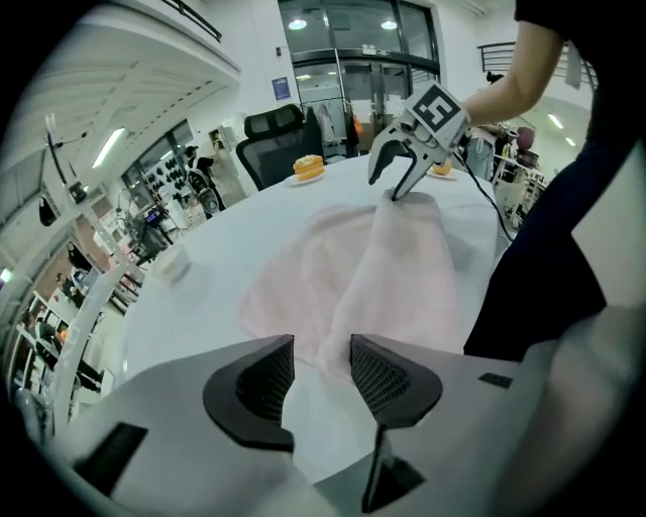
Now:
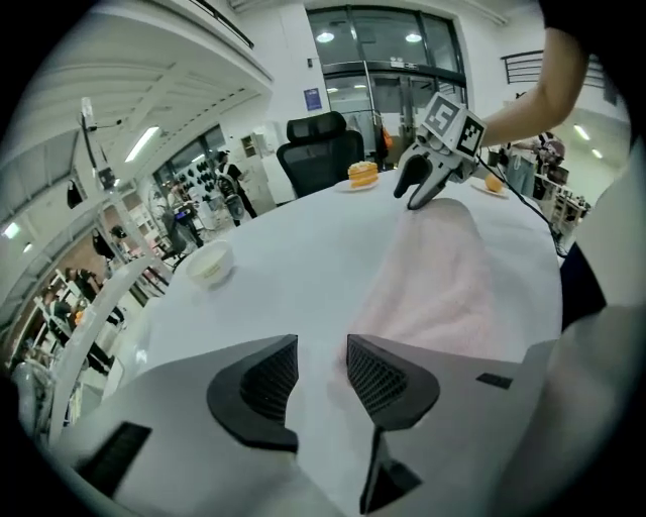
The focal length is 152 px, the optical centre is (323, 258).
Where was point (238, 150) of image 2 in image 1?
[206, 145]
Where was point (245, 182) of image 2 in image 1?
[215, 176]
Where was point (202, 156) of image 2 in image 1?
[170, 152]
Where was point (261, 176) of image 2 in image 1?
[231, 169]
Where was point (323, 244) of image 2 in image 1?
[255, 239]
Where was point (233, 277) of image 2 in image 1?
[188, 272]
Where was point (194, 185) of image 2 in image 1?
[163, 184]
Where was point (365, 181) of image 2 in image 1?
[311, 174]
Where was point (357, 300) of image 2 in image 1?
[265, 282]
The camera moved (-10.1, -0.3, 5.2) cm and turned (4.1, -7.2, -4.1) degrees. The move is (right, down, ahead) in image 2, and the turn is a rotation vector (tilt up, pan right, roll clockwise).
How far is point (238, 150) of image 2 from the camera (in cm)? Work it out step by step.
Match in image 1: (206, 145)
Lens distortion: too large to triangulate
Depth ≈ 254.1 cm
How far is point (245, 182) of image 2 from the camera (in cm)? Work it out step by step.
Match in image 1: (215, 176)
Lens distortion: too large to triangulate
Depth ≈ 289.1 cm
